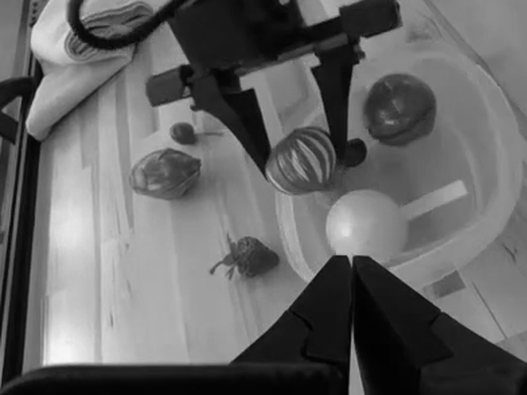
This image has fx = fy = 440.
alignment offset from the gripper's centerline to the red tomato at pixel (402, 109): 1.9 inches right / 0.5 inches up
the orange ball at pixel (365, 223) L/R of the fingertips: Right
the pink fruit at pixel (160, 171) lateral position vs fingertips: 6.1 inches left
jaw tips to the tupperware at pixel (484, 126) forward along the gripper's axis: 9.3 inches
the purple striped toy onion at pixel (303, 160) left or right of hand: Left
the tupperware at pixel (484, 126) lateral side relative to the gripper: Right
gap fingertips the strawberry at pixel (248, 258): 9.6 inches
